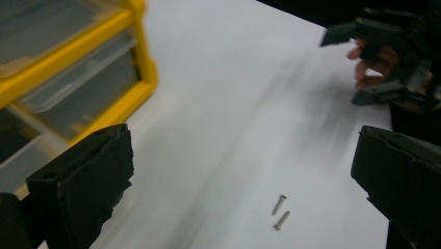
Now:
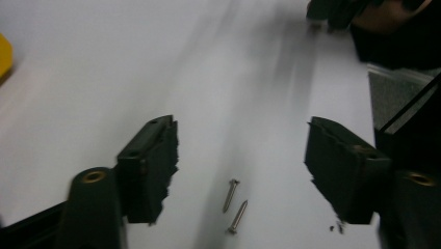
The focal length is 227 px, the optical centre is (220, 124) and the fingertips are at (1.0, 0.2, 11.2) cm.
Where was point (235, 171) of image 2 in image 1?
[284, 190]
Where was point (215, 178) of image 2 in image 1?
[267, 191]
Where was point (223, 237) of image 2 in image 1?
[270, 230]
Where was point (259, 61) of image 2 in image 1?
[311, 116]
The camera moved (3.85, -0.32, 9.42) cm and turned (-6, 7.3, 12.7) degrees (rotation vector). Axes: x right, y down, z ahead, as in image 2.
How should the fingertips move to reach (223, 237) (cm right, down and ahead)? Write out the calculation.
In image 1: (270, 230)
Lens distortion: small
With the camera's turn undone = (270, 230) rotated by (6, -7.3, -12.7) degrees = (257, 191)
Parallax in y = 191 - 237 = -46 px
Pixels from centre = 191 - 124 = 67 px
Depth = (focal length * move down - pixels from centre * move ahead) / parallax = (227 * (-0.32) - 67 * 9.42) / (-46) = (-72.64 - 631.14) / (-46) = -703.78 / (-46) = 15.3 cm
Right of the camera = (x - centre x) * depth / focal length = (223 - 220) * 15.3 / 227 = 0.2 cm
Down from the camera = (y - centre y) * depth / focal length = (237 - 124) * 15.3 / 227 = 7.6 cm
Offset = (right, down, depth) - fingertips = (0.2, 7.6, 15.3) - (1.0, 0.2, 11.2) = (-0.8, 7.4, 4.1) cm
Between the fingers? no
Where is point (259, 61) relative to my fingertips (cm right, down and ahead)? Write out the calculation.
In image 1: (311, 116)
Lens distortion: small
With the camera's turn undone = (311, 116) rotated by (6, -7.3, -12.7) degrees = (274, 77)
Parallax in y = 77 - 61 = 16 px
Pixels from centre = 77 - 124 = -47 px
Depth = (focal length * move down - pixels from centre * move ahead) / parallax = (227 * (-0.32) - (-47) * 9.42) / 16 = (-72.64 - (-442.74)) / 16 = 370.1 / 16 = 23.1 cm
Right of the camera = (x - centre x) * depth / focal length = (259 - 220) * 23.1 / 227 = 4.0 cm
Down from the camera = (y - centre y) * depth / focal length = (61 - 124) * 23.1 / 227 = -6.4 cm
Offset = (right, down, depth) - fingertips = (4.0, -6.4, 23.1) - (1.0, 0.2, 11.2) = (3.0, -6.6, 11.9) cm
Between the fingers? no
